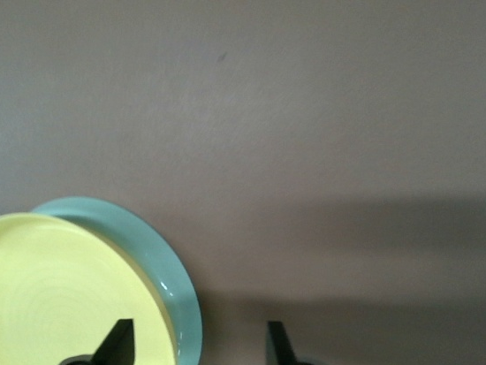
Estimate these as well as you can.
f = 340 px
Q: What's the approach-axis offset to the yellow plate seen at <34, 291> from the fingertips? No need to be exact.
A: 0.09 m
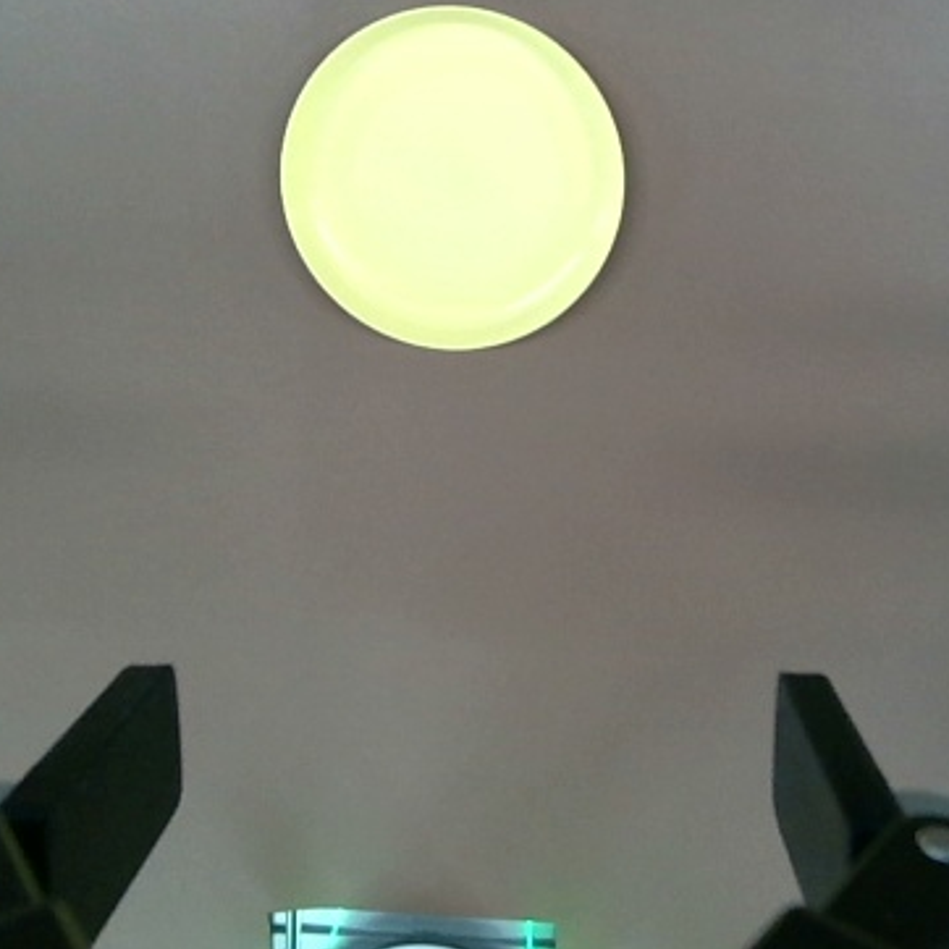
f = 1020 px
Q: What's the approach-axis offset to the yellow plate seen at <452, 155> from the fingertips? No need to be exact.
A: 0.41 m
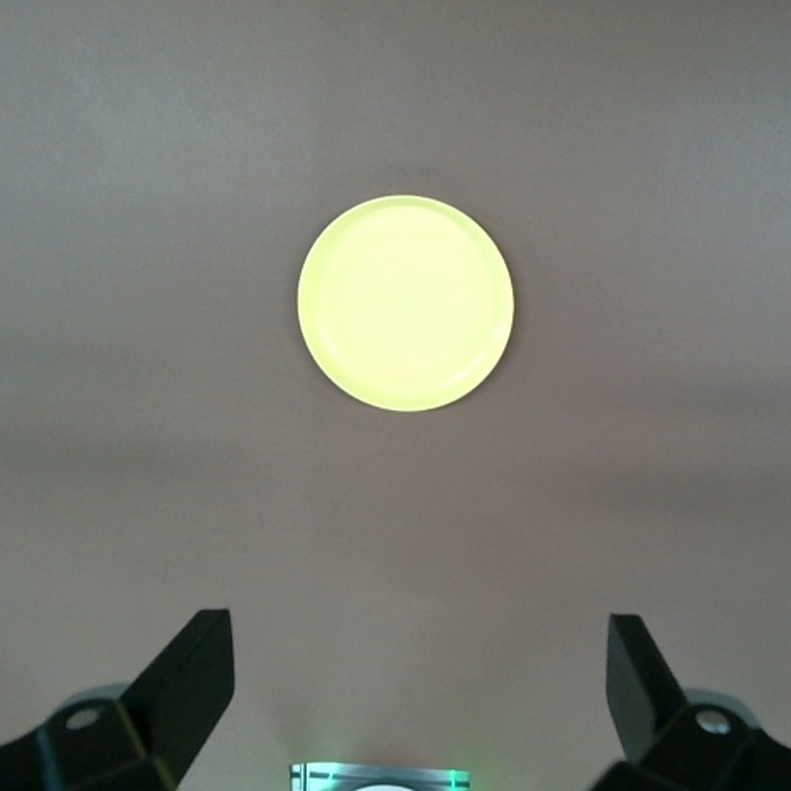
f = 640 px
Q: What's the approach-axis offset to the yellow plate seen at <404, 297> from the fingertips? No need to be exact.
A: 0.41 m
